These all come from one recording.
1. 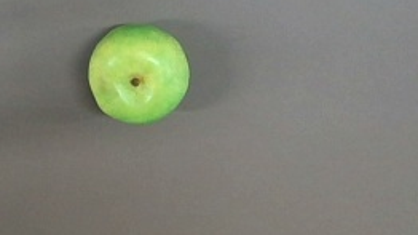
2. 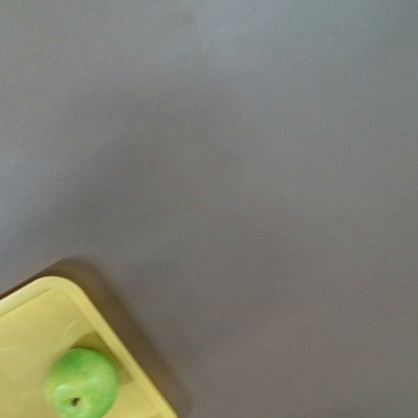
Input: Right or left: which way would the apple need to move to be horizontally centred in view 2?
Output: right
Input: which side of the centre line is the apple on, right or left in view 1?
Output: left
